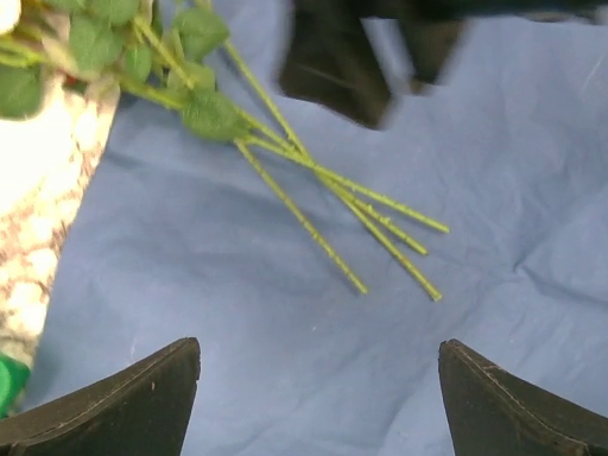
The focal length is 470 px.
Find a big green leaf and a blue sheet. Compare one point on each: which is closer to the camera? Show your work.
Big green leaf: pixel (210, 115), depth ≈ 33.8 cm
Blue sheet: pixel (562, 154), depth ≈ 43.2 cm
Comparison: 33.8 < 43.2
Closer: big green leaf
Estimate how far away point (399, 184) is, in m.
0.40
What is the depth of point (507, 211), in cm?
42.0
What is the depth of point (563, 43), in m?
0.44
